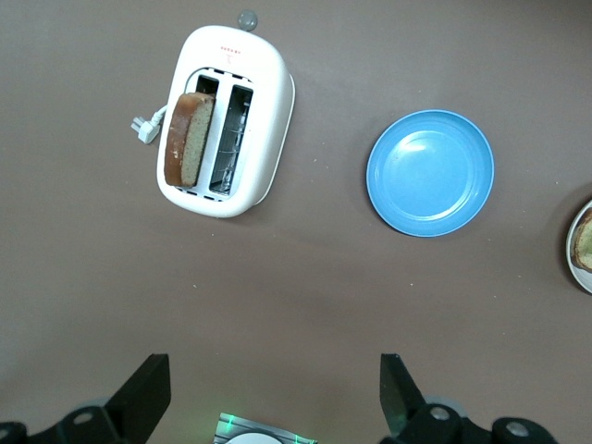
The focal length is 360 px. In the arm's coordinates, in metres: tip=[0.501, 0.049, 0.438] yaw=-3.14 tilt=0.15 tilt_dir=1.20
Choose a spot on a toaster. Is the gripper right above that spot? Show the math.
Toaster: pixel (228, 64)
Where the gripper would land: (307, 203)
Offset right in the image: about -0.081 m
Offset up in the image: about 0.187 m
Image right, in the arm's axes = (cos(yaw), sin(yaw)) = (cos(-3.14), sin(-3.14)) = (-1.000, -0.002)
Image up, in the arm's axes = (-sin(yaw), cos(yaw)) = (0.002, -1.000)
Move = offset right * image right + offset up * image up = -0.081 * (-1.000, -0.002) + 0.187 * (0.002, -1.000) = (0.081, -0.187) m
New position = tip + move = (0.501, 0.049) + (0.081, -0.187) = (0.582, -0.138) m
Length of the move = sqrt(0.081^2 + (-0.187)^2) = 0.204 m
Lined up (within 0.02 m)? 0.204 >= 0.02, so no
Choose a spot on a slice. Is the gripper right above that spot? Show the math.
Slice: pixel (191, 115)
Where the gripper would land: (307, 203)
Offset right in the image: about -0.107 m
Offset up in the image: about 0.128 m
Image right, in the arm's axes = (cos(yaw), sin(yaw)) = (cos(-3.14), sin(-3.14)) = (-1.000, -0.002)
Image up, in the arm's axes = (-sin(yaw), cos(yaw)) = (0.002, -1.000)
Move = offset right * image right + offset up * image up = -0.107 * (-1.000, -0.002) + 0.128 * (0.002, -1.000) = (0.107, -0.128) m
New position = tip + move = (0.501, 0.049) + (0.107, -0.128) = (0.608, -0.079) m
Length of the move = sqrt(0.107^2 + (-0.128)^2) = 0.167 m
Lined up (within 0.02 m)? 0.167 >= 0.02, so no
